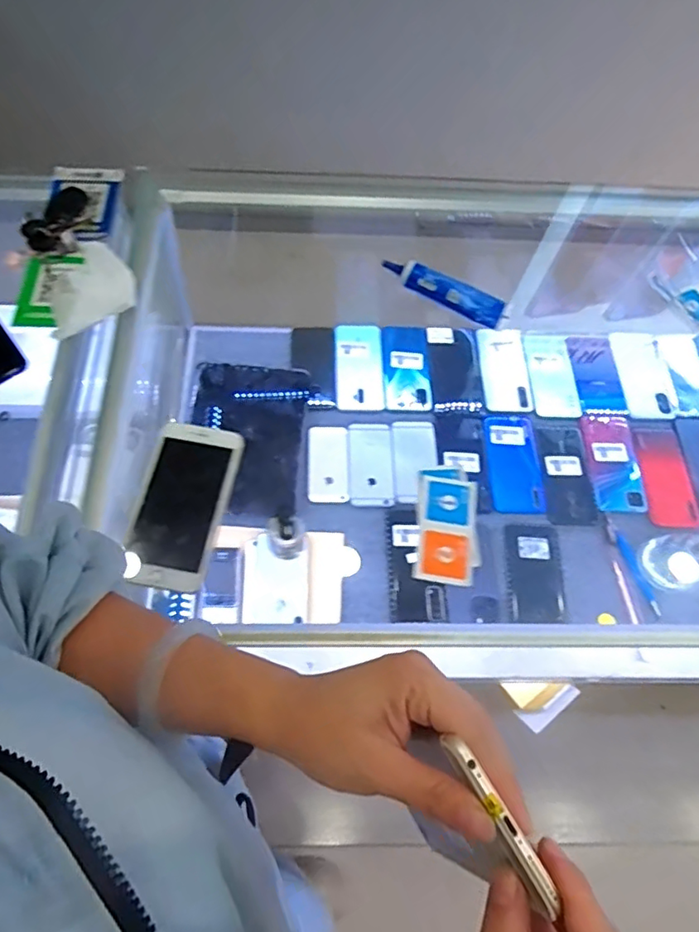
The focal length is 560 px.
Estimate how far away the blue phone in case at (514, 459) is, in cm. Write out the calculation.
Edge pixels: (509, 416), (519, 514)
True span ≈ 14.9 cm
Span in the image = √((519 - 509)² + (514 - 416)²) = 99 px
Distance from the camera = focal length × true span / span in the image = 560 × 14.9 / 99 = 84.3 cm
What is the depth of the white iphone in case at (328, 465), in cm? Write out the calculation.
Edge pixels: (328, 426), (328, 503)
True span ≈ 11.5 cm
Span in the image = 503 - 426 = 77 px
Distance from the camera = focal length × true span / span in the image = 560 × 11.5 / 77 = 83.6 cm
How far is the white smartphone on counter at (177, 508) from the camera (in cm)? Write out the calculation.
Edge pixels: (207, 427), (156, 589)
True span ≈ 15.2 cm
Span in the image = √((207 - 156)² + (589 - 427)²) = 170 px
Distance from the camera = focal length × true span / span in the image = 560 × 15.2 / 170 = 50.1 cm
